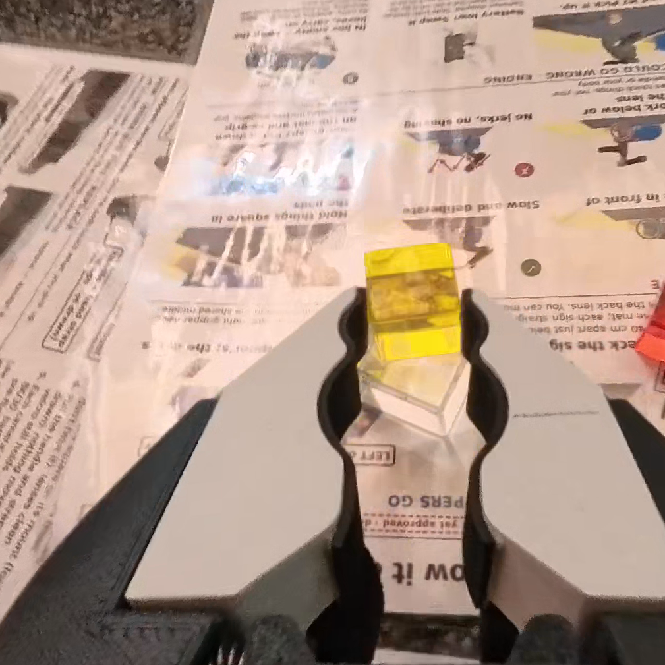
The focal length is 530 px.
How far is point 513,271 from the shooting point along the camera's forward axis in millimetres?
216

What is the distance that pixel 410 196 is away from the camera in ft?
0.81

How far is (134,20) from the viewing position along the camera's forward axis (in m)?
0.36

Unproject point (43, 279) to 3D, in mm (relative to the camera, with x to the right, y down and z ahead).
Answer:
(-132, -25, 280)

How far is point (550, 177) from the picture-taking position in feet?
0.75

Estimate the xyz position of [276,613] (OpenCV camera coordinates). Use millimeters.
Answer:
(-6, 35, 68)

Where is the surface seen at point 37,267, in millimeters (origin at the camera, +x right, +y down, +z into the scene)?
(-137, -31, 285)

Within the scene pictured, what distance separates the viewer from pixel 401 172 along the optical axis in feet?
0.83

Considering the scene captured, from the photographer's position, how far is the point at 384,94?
10.93 inches

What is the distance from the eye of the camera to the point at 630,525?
66 mm

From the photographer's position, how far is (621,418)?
0.08 m

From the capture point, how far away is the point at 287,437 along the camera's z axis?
8.8 cm
